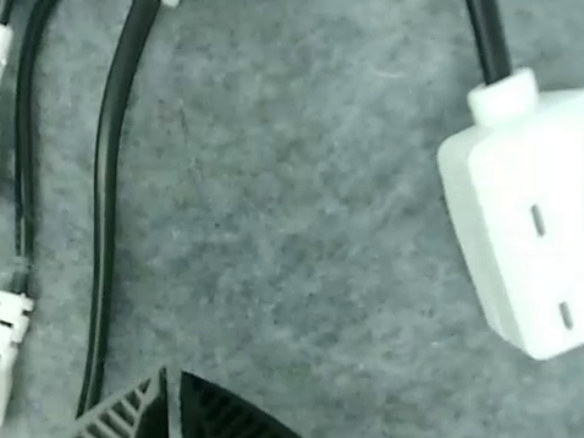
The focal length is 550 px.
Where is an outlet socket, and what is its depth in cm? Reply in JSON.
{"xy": [549, 211], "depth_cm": 10.3}
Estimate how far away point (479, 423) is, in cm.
12.3
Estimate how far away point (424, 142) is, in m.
0.111
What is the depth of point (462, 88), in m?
0.109
